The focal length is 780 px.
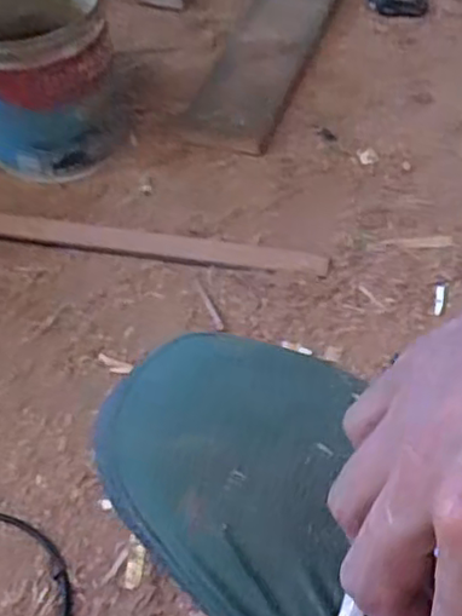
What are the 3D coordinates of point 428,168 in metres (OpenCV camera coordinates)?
(0.258, -0.179, 1.023)

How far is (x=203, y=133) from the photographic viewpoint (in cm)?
106.8

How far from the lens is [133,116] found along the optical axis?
1.11 metres

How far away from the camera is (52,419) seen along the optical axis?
0.82 m

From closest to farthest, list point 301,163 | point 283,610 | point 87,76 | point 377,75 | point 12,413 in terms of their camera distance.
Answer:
1. point 283,610
2. point 12,413
3. point 87,76
4. point 301,163
5. point 377,75

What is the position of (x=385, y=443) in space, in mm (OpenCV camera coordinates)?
(45, 40, 225)

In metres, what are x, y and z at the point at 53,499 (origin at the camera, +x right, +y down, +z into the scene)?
(-0.172, 0.187, 0.766)

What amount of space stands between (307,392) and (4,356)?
58.3 cm

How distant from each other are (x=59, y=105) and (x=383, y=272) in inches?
16.70

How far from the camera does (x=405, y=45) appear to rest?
1195mm

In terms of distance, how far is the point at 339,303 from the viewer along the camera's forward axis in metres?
0.88

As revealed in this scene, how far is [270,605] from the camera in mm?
347

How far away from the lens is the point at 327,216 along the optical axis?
3.179 feet

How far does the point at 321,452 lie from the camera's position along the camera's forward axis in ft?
1.13

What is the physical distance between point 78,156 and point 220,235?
218 millimetres

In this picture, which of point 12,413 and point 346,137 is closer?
point 12,413

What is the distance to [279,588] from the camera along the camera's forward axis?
34.3 cm

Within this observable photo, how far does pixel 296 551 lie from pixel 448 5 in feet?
3.69

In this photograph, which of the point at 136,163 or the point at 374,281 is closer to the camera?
the point at 374,281

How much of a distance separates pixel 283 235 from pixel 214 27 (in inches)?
17.52

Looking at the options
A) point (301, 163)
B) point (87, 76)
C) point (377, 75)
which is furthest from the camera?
point (377, 75)

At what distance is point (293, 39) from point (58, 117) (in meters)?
0.41
